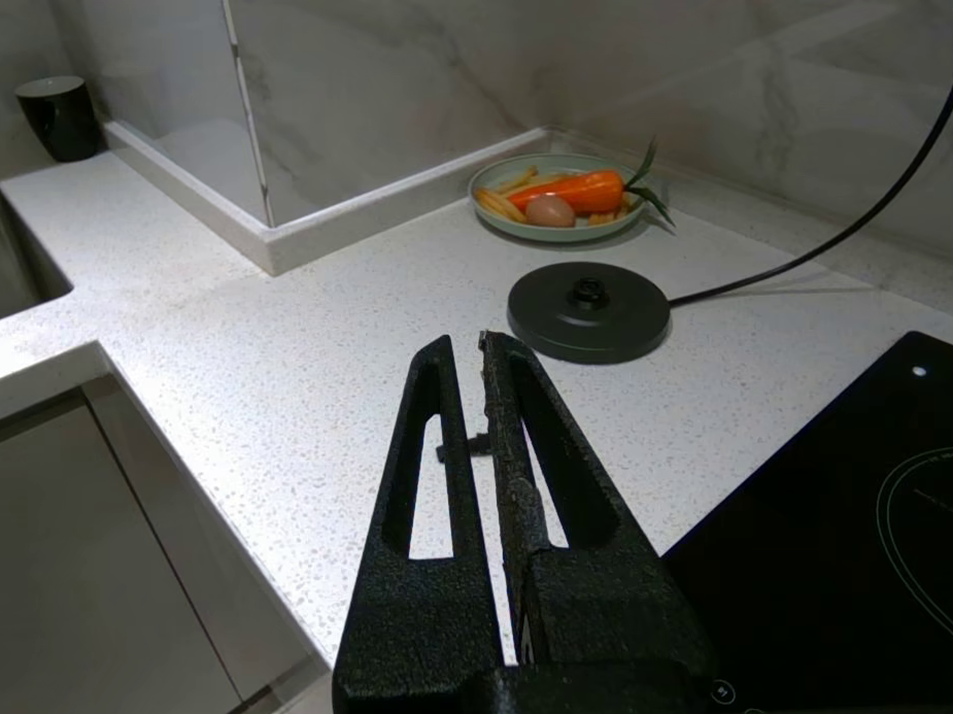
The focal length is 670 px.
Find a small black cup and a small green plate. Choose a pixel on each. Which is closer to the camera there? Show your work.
Small black cup: at (55, 96), depth ≈ 89.8 cm
Small green plate: at (503, 171), depth ≈ 80.3 cm
Depths: 80.3 < 89.8
Closer: small green plate
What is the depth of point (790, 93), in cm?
61.3
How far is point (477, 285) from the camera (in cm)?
64.9
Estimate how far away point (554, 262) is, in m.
0.68
